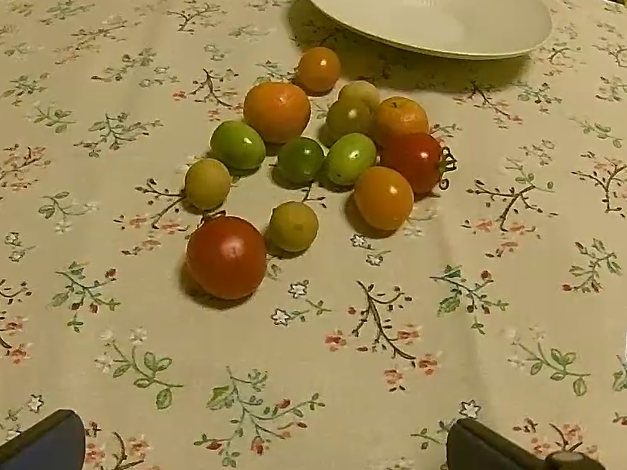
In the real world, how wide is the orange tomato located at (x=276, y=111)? About 1.6 inches
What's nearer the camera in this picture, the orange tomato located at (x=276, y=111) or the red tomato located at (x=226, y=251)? The red tomato
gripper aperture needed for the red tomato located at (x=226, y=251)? About 1.5 inches
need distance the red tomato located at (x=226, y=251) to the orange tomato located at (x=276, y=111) About 4.2 inches
